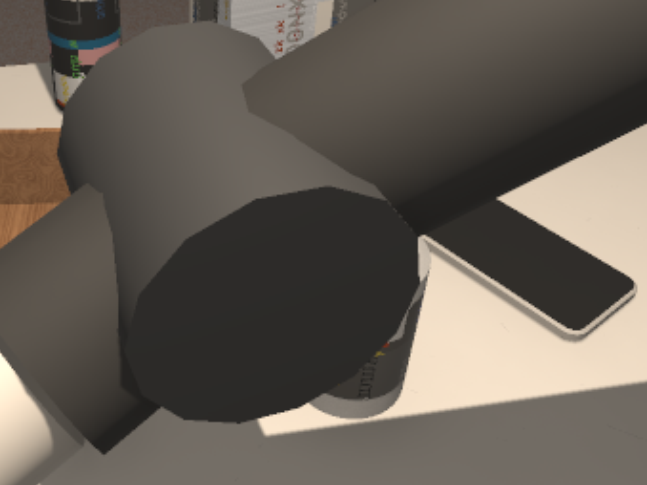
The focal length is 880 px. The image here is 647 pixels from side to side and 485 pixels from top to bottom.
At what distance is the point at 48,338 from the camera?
0.215 metres

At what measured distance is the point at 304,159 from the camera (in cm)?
21.7

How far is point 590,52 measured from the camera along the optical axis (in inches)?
8.32

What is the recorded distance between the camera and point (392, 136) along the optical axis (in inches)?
8.67

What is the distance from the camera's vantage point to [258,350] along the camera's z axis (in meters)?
0.237
